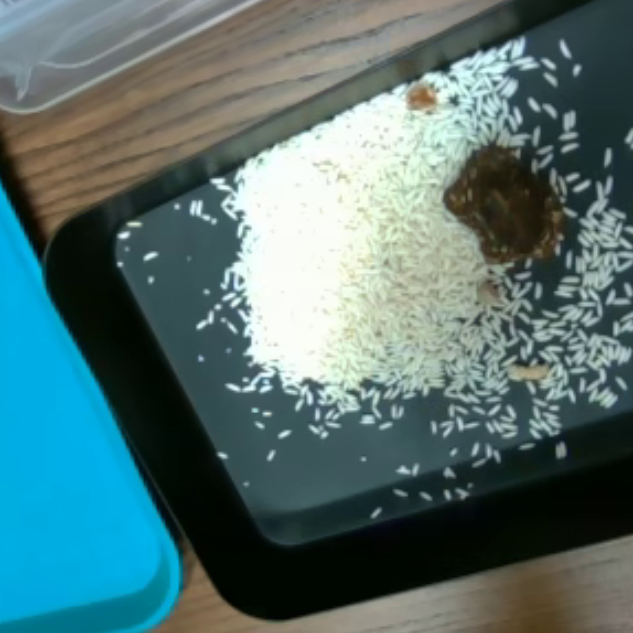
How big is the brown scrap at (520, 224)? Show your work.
Real size ≈ 4.6 cm
Endpoints: (463, 168), (552, 256)
Size in the image = sqrt((552 - 463)^2 + (256 - 168)^2) = 125 px
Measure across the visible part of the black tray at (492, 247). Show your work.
Real size ≈ 19.6 cm
Endpoints: (439, 38), (568, 547)
Size in the image = sqrt((568 - 439)^2 + (547 - 38)^2) = 525 px
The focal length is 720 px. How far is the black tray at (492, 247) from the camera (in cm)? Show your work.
Depth = focal length * real size / size in the image = 720 * 19.6 / 525 = 26.9 cm
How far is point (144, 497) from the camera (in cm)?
33.1
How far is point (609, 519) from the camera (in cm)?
28.0
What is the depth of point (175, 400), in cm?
31.5
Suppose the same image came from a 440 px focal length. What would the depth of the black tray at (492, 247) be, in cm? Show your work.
Depth = focal length * real size / size in the image = 440 * 19.6 / 525 = 16.4 cm
